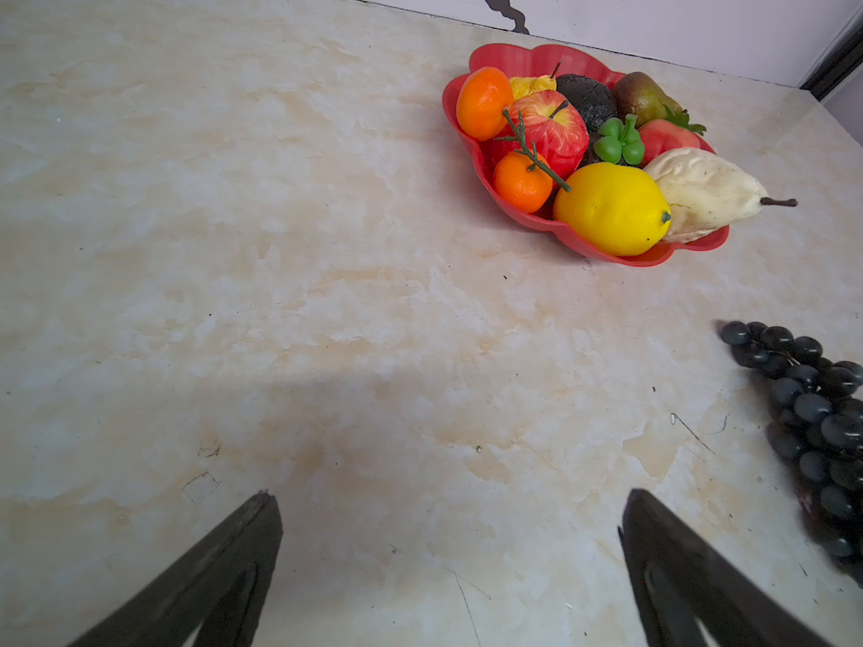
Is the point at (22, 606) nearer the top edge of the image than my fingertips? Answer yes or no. No
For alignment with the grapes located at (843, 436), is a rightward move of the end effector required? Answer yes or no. Yes
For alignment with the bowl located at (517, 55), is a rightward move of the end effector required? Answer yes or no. Yes
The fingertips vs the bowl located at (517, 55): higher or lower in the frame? Lower
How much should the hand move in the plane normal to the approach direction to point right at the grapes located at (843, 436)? Right by 25.2 centimetres; down by 8.2 centimetres
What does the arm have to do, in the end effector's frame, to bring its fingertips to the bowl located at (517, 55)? Right by 6.8 centimetres; up by 13.5 centimetres; forward by 34.7 centimetres
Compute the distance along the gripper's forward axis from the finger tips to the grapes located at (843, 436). Around 10.8 centimetres
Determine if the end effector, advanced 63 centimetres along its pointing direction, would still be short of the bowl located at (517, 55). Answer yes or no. No
